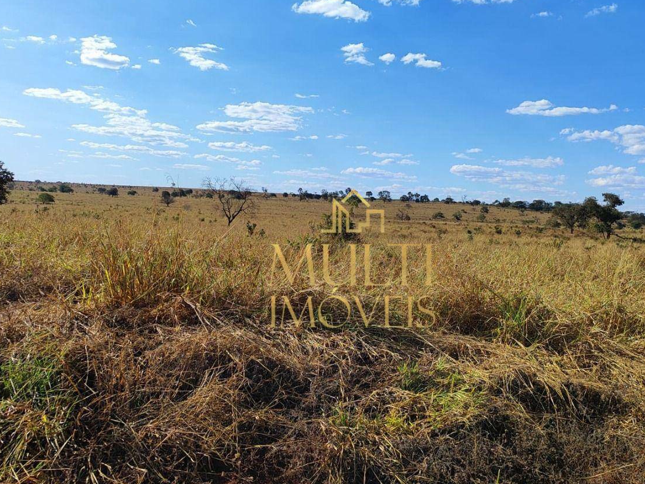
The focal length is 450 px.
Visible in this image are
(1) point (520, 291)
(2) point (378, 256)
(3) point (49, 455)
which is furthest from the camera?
(2) point (378, 256)

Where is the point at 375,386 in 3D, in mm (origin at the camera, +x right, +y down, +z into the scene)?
(437, 1185, 3750)

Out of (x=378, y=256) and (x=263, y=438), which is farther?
(x=378, y=256)

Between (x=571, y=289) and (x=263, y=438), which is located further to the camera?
(x=571, y=289)

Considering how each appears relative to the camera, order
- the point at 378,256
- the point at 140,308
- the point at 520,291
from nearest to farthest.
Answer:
1. the point at 140,308
2. the point at 520,291
3. the point at 378,256

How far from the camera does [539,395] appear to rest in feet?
12.3

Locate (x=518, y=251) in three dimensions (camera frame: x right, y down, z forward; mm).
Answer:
(3657, 169, 8417)

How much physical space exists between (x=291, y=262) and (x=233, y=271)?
2.66 feet

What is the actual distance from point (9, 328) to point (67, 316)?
0.43m

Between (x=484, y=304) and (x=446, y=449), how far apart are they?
2.17m

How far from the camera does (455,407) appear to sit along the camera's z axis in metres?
3.40

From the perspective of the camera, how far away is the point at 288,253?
18.9 feet

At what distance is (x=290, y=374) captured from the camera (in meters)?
3.75

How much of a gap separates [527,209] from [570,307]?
7091cm

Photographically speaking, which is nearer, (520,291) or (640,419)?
(640,419)

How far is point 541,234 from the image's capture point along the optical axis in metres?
30.9

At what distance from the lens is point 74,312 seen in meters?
4.07

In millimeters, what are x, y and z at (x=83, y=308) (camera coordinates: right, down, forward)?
(-2151, 601, 4130)

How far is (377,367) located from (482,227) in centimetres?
3202

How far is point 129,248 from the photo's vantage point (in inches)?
186

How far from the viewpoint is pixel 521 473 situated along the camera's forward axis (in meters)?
3.03

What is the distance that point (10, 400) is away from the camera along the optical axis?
317 centimetres

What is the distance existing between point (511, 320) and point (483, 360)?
0.76 meters
